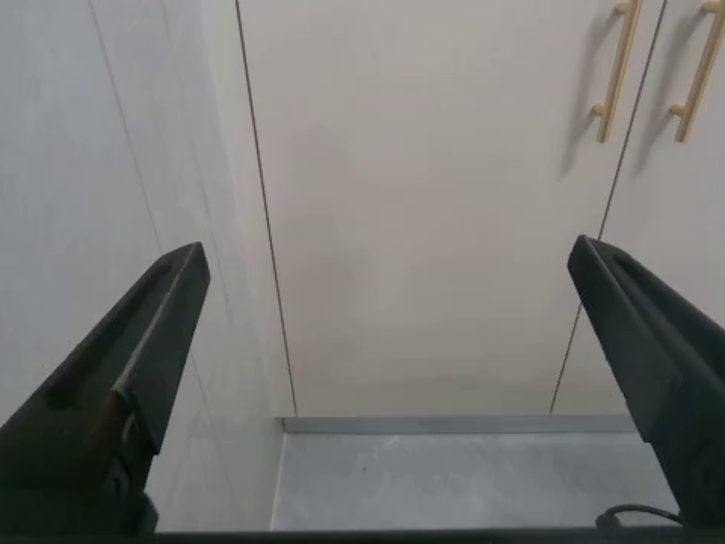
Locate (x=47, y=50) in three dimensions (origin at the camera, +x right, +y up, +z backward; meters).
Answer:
(-0.194, 0.136, -0.299)

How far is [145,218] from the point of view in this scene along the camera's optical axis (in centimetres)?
41.4

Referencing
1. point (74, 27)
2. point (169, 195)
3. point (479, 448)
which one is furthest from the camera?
point (479, 448)

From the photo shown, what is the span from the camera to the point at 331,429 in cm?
89.3

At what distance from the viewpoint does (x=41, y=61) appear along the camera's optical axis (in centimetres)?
29.4

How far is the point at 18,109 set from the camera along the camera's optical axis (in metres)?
0.27

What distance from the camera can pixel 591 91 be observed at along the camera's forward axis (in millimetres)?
599

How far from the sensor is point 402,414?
36.29 inches

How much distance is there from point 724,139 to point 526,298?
1.075 feet

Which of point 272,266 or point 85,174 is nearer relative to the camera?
point 85,174

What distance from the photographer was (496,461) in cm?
84.1

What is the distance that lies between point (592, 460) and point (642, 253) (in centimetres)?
37.1

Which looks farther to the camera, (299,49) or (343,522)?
(343,522)

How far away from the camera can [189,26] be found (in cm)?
51.1

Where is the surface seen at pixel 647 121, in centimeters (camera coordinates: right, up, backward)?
(36.0, 19.0, -62.5)

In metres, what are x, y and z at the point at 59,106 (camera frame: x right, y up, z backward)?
(-0.192, 0.105, -0.309)

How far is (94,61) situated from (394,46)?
33.7cm

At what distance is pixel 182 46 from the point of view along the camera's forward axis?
1.615 ft

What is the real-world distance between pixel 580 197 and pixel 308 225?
0.38 m

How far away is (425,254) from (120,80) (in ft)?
1.50

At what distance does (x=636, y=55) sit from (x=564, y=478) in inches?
25.27

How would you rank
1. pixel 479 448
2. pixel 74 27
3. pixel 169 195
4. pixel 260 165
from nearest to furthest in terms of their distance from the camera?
1. pixel 74 27
2. pixel 169 195
3. pixel 260 165
4. pixel 479 448
